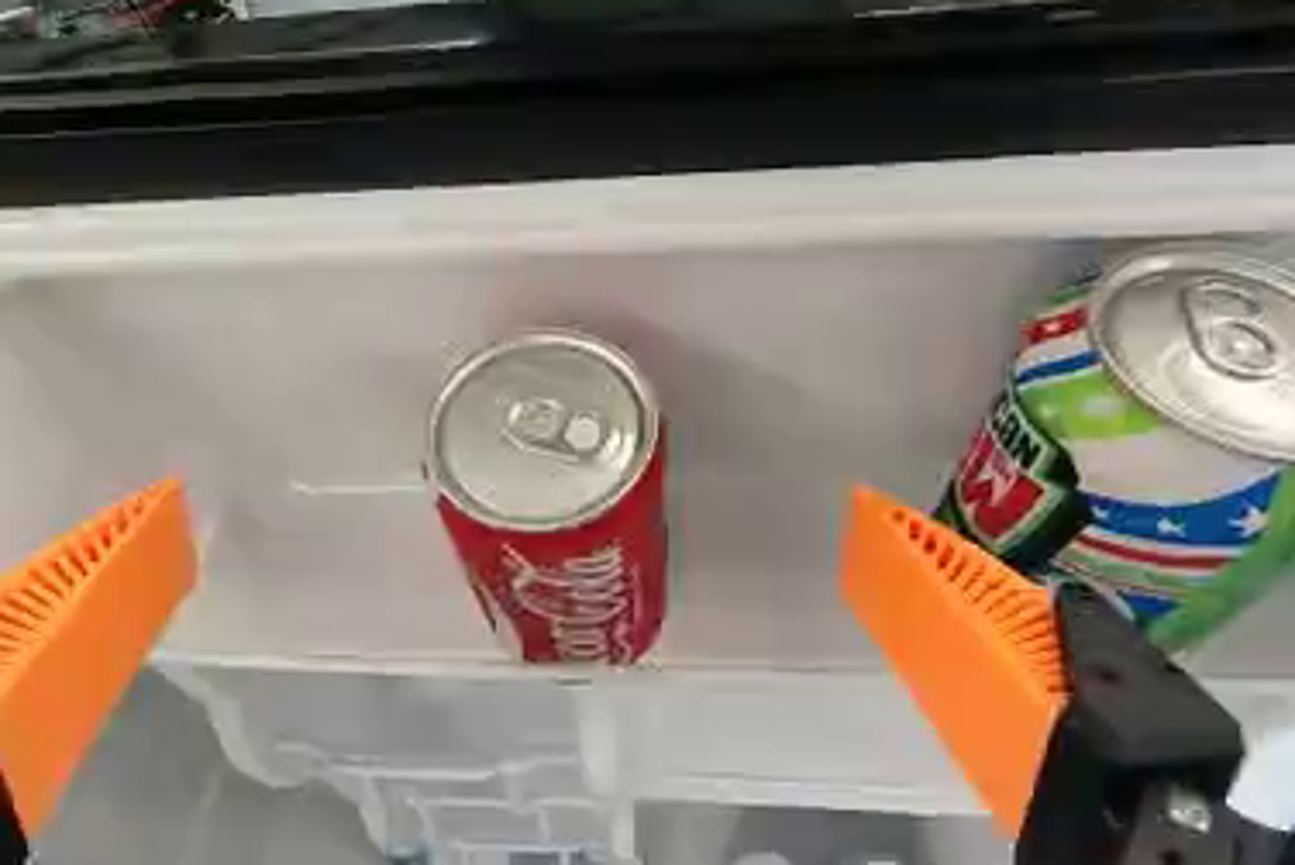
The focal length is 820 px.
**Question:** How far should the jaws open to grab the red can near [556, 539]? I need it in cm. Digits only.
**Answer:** 4.9

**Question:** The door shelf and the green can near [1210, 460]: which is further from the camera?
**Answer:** door shelf

